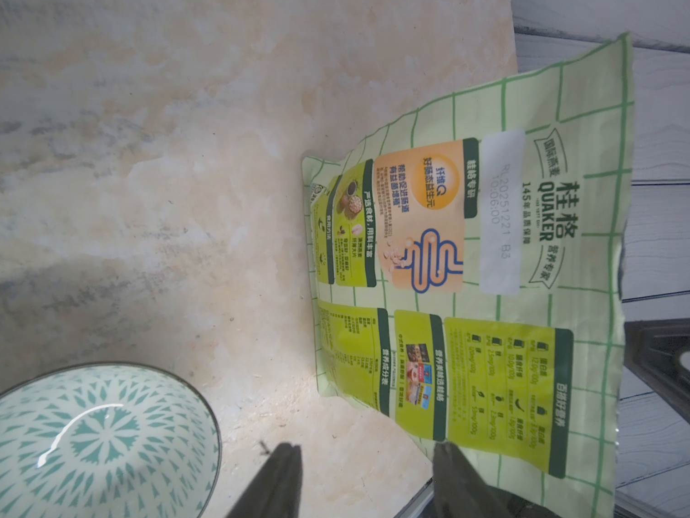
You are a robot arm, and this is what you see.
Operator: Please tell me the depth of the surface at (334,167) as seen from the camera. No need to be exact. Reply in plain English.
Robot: The depth at the surface at (334,167) is 247 mm.
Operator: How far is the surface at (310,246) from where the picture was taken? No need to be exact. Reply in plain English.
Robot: The surface at (310,246) sits 268 mm from the camera.
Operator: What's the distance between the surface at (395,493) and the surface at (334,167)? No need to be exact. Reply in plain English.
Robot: The distance separating the surface at (395,493) and the surface at (334,167) is roughly 337 mm.
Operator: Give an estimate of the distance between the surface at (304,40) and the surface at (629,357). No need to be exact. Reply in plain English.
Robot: A string stretched from the surface at (304,40) to the surface at (629,357) would measure 296 mm.
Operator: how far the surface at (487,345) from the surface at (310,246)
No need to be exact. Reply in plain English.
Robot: The surface at (487,345) and the surface at (310,246) sit about 162 mm from each other.
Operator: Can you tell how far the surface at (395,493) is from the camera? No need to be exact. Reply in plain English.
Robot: The distance between the lens and the surface at (395,493) is 335 mm.
